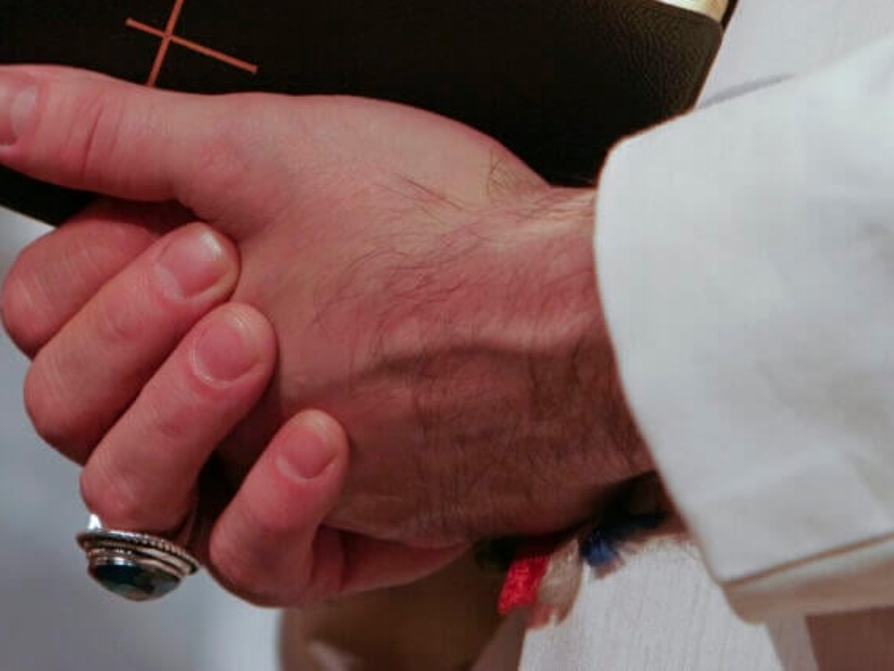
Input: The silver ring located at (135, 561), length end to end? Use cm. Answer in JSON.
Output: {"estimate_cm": 2.5}
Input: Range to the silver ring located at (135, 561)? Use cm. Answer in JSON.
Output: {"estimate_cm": 45.7}
